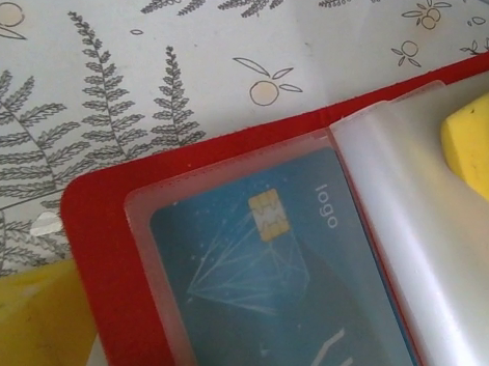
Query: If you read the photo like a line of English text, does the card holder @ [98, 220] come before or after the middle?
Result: before
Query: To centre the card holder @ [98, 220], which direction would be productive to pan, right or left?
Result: left
